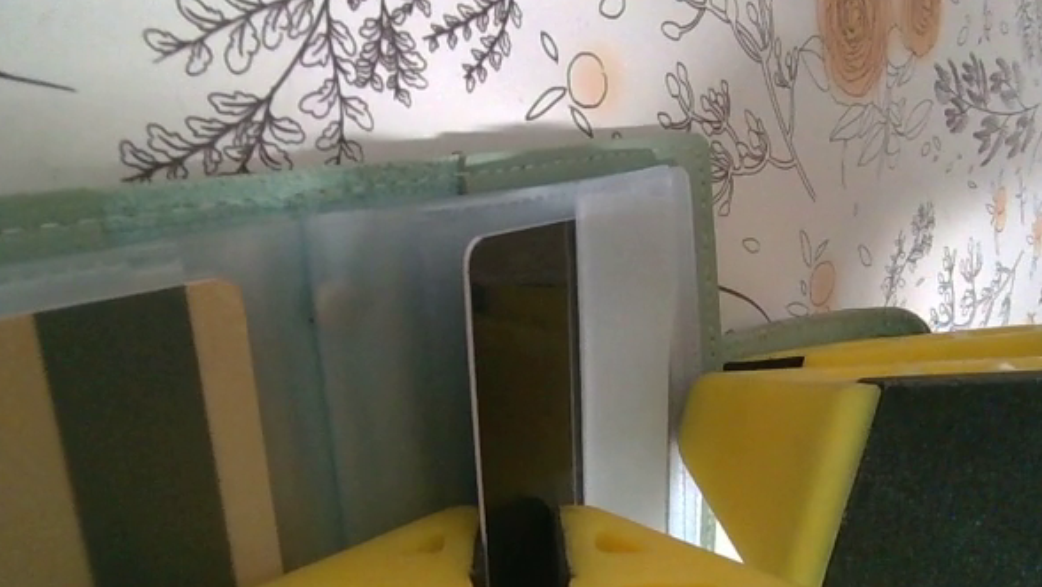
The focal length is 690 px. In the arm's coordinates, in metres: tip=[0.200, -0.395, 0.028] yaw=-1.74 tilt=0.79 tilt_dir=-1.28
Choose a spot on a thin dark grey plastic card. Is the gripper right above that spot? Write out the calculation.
Thin dark grey plastic card: at (523, 357)
Going straight down, the gripper lands at: (520, 539)
Error right in the picture ≈ 0.001 m
Error up in the picture ≈ 0.025 m
Picture right, in the arm's axes = (cos(yaw), sin(yaw)) = (cos(-1.74), sin(-1.74)) = (-0.168, -0.986)
Picture up, in the arm's axes = (-sin(yaw), cos(yaw)) = (0.986, -0.168)
Move = error right × picture right + error up × picture up = 0.001 × (-0.168, -0.986) + 0.025 × (0.986, -0.168) = (0.024, -0.005) m
New position = tip + move = (0.200, -0.395) + (0.024, -0.005) = (0.224, -0.400) m
Length of the move = √(0.024² + (-0.005)²) = 0.025 m
Lined up (within 0.02 m)? 0.025 ≥ 0.02, so no
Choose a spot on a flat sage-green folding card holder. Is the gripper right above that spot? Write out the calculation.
Flat sage-green folding card holder: at (378, 188)
Going straight down, the gripper lands at: (520, 539)
Error right in the picture ≈ -0.013 m
Error up in the picture ≈ 0.047 m
Picture right, in the arm's axes = (cos(yaw), sin(yaw)) = (cos(-1.74), sin(-1.74)) = (-0.168, -0.986)
Picture up, in the arm's axes = (-sin(yaw), cos(yaw)) = (0.986, -0.168)
Move = error right × picture right + error up × picture up = -0.013 × (-0.168, -0.986) + 0.047 × (0.986, -0.168) = (0.049, 0.005) m
New position = tip + move = (0.200, -0.395) + (0.049, 0.005) = (0.249, -0.390) m
Length of the move = √(0.049² + 0.005²) = 0.049 m
Lined up (within 0.02 m)? 0.049 ≥ 0.02, so no
